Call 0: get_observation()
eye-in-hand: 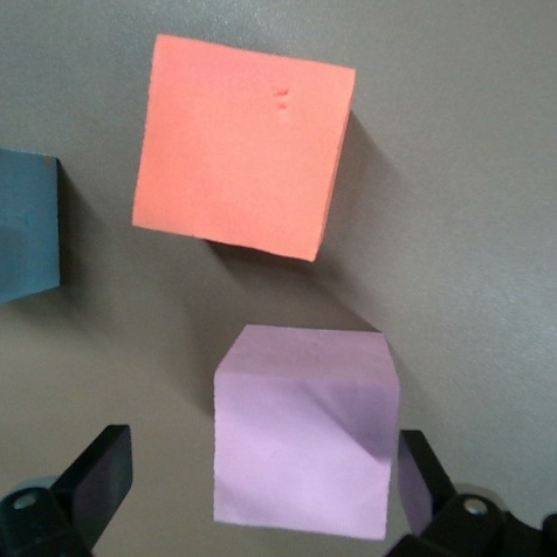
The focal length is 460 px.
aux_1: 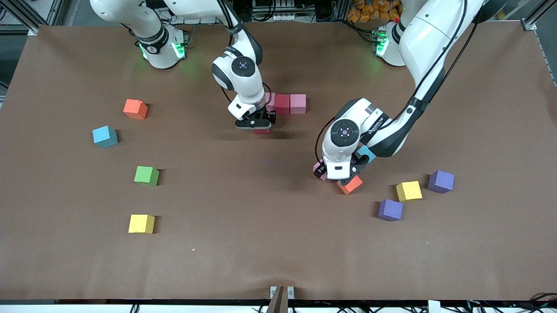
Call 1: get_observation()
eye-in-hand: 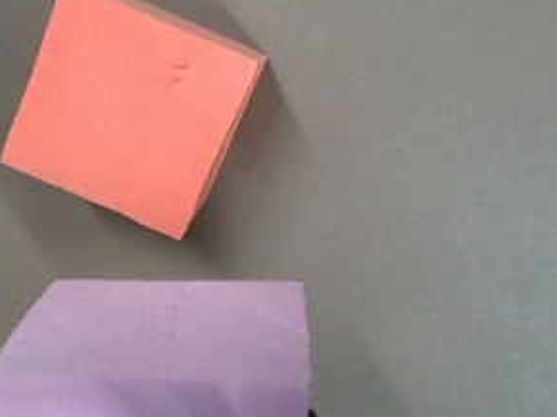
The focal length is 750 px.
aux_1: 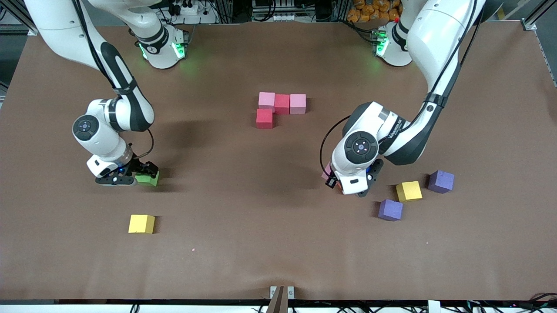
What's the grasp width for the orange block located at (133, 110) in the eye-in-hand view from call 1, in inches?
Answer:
2.5 inches
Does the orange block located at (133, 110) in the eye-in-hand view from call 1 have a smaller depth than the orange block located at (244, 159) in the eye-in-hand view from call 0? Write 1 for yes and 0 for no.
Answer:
0
